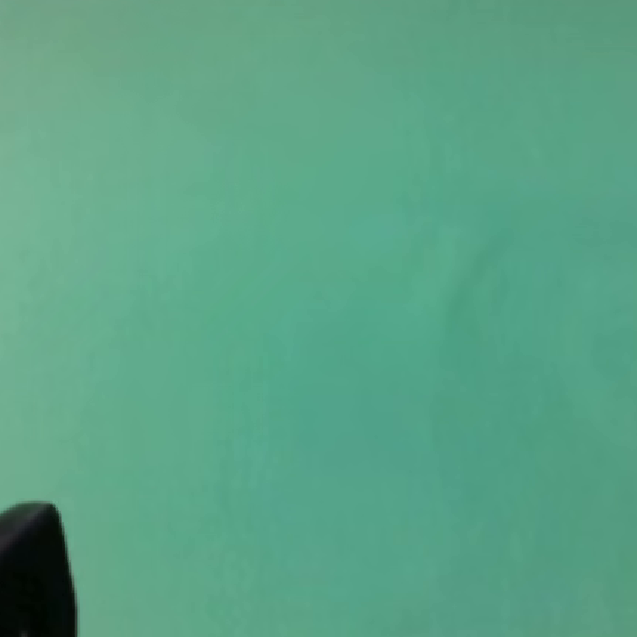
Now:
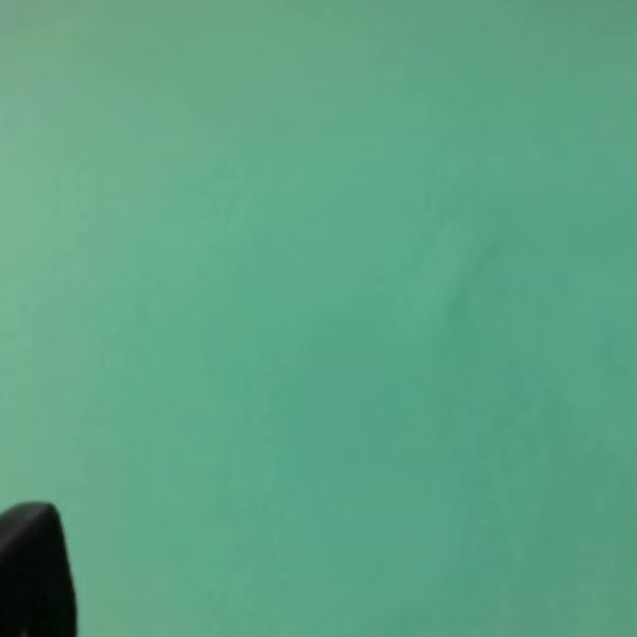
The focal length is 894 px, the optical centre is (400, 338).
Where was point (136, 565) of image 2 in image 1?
[134, 564]
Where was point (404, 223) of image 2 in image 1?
[403, 223]
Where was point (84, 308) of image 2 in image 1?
[83, 307]
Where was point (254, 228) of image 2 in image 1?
[254, 227]
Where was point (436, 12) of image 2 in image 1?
[436, 12]
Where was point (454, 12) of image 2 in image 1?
[454, 12]
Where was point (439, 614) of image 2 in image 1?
[437, 614]
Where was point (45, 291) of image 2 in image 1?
[43, 290]
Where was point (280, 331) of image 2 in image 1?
[278, 331]
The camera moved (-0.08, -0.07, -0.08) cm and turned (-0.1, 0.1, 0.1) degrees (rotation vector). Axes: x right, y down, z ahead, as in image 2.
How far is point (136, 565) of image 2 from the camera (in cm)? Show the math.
In image 1: (134, 564)
Lens distortion: small
With the camera's turn undone = (134, 564) rotated by (0.1, -0.1, -0.1) degrees = (133, 563)
Parallax in x = 133 - 136 = -3 px, too small to triangulate
Depth by eye ≈ 34.8 cm
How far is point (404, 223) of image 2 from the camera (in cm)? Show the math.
In image 1: (403, 223)
Lens distortion: small
With the camera's turn undone = (403, 223) rotated by (0.1, -0.1, -0.1) degrees = (401, 221)
Parallax in x = 401 - 404 = -3 px, too small to triangulate
Depth by eye ≈ 43.8 cm
